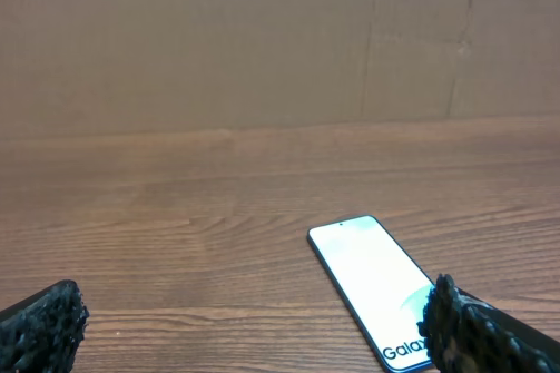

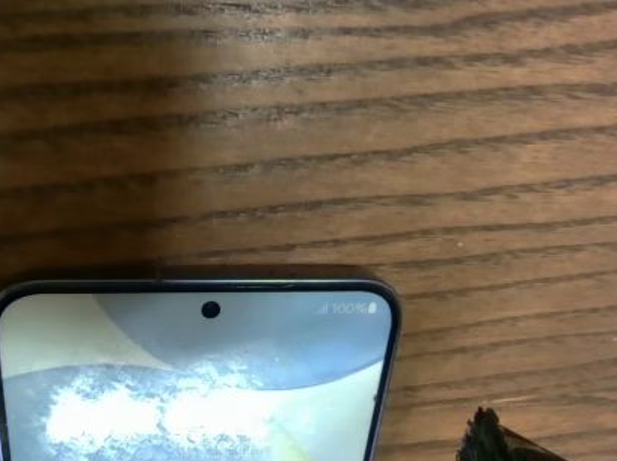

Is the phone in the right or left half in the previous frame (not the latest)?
right

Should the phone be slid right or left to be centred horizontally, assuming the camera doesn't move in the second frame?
right

